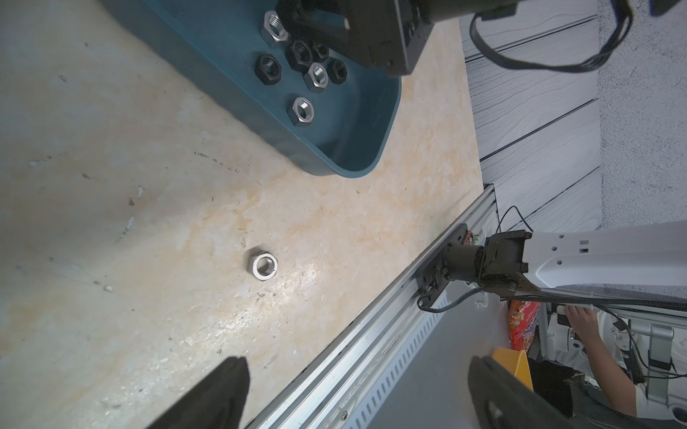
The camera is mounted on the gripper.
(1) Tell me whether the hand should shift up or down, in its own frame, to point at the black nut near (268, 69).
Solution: Up
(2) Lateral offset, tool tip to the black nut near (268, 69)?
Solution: 3.1 in left
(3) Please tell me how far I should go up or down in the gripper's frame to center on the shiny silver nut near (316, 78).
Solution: 4.2 in up
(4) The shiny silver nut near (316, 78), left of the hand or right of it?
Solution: Left
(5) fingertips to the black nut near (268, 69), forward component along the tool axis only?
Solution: About 8.1 in
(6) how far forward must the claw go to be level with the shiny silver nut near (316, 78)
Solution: About 9.6 in
